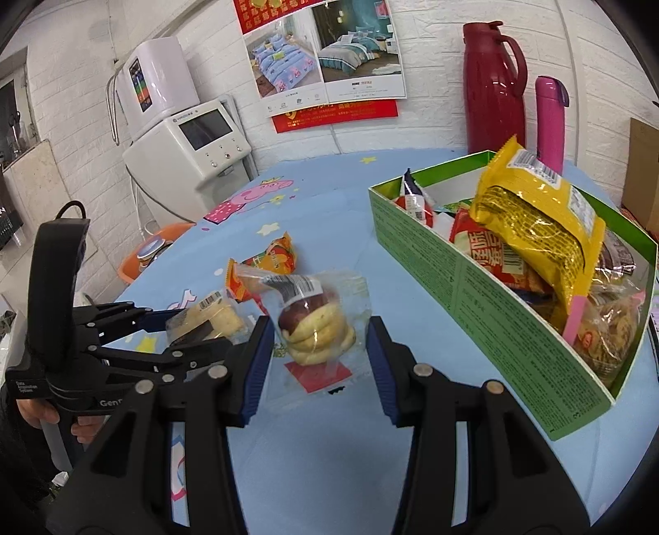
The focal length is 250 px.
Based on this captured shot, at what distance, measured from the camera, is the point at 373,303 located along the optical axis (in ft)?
0.735

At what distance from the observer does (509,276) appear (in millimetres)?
143

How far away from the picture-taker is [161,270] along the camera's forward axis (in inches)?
15.55

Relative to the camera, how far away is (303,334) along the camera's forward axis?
10.4 cm

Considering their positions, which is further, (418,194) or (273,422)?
(418,194)

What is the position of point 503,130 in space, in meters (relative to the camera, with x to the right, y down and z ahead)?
(0.338, -0.235, 0.325)

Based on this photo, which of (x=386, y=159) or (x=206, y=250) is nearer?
(x=206, y=250)

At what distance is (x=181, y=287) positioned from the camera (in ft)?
1.090

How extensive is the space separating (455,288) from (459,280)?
11 mm

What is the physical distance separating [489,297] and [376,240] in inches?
7.00

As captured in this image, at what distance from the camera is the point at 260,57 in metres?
0.513

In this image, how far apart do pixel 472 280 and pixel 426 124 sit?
50.9 cm

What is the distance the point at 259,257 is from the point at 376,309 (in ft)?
0.513

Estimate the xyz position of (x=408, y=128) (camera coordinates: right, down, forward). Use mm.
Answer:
(217, -314, 524)

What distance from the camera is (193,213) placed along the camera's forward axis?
719mm

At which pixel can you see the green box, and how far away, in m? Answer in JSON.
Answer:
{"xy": [474, 296], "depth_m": 0.145}

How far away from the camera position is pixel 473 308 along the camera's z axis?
0.150 meters

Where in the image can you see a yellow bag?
(536, 222)

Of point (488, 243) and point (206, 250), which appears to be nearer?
point (488, 243)
